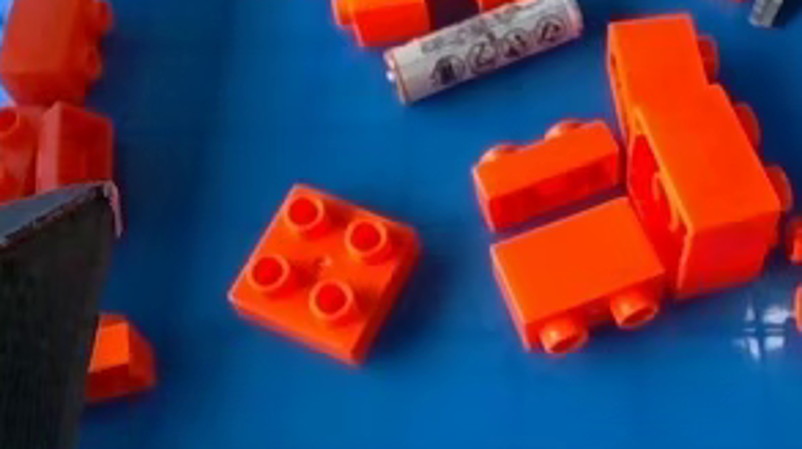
If you rotated this photo by 180 degrees, would the silver-grey battery at column 540, row 23 be the higher of the two, compared with the orange brick at column 321, row 283?
A: no B: yes
Answer: A
To drag the silver-grey battery at column 540, row 23 toward the middle of the image, which side of it do you hold, left or right?
A: right B: left
Answer: B
Suppose a robot labels objects in order along a horizontal pass, and the silver-grey battery at column 540, row 23 gets an earlier label than the orange brick at column 321, row 283. Did it start at the right or left?
A: left B: right
Answer: B
If each object's y is its pixel distance from the top edge of the image, which is farther from zero, the orange brick at column 321, row 283 or the silver-grey battery at column 540, row 23?
A: the orange brick B: the silver-grey battery
Answer: A
